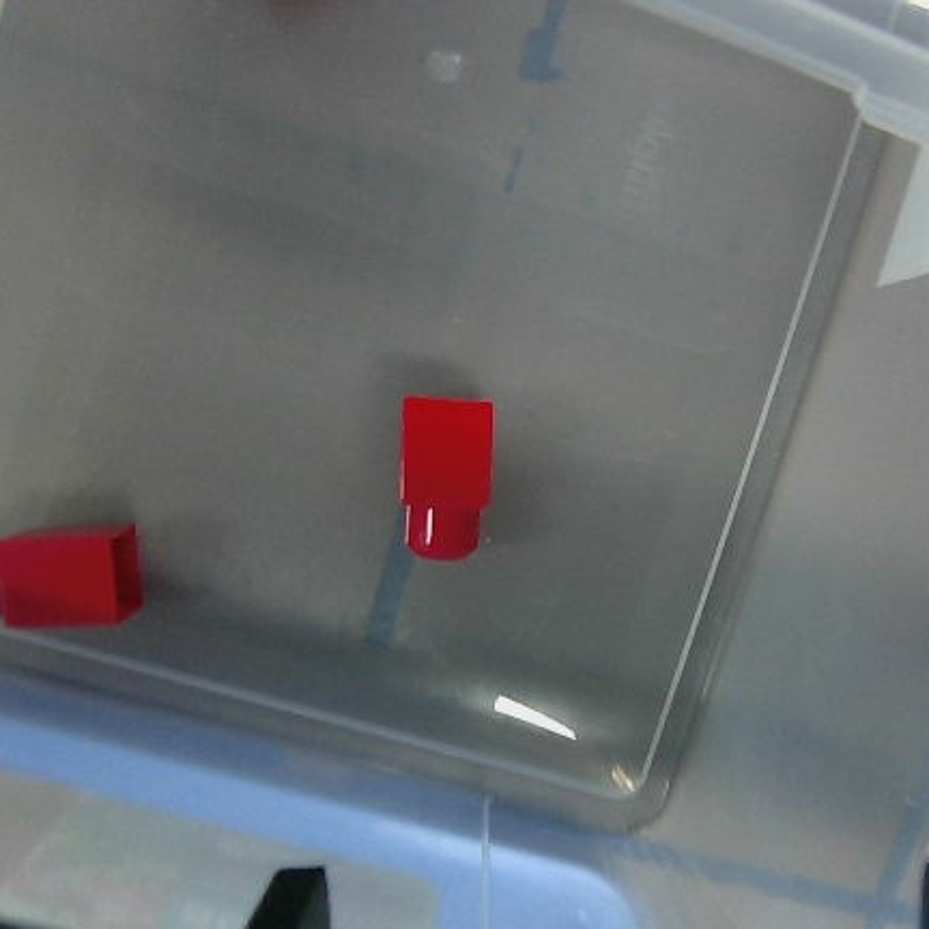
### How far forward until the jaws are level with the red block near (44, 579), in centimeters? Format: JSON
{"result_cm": 17.0}

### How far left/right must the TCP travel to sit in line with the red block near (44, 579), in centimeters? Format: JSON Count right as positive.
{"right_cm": -18.0}

